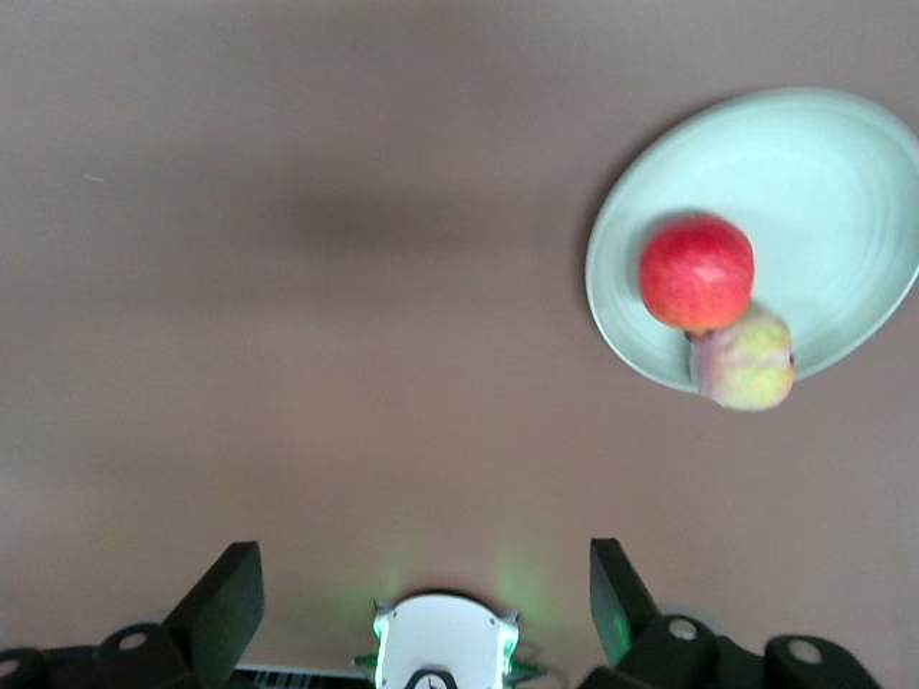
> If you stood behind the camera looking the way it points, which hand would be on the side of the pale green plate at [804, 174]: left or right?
right
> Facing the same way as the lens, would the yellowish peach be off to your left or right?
right
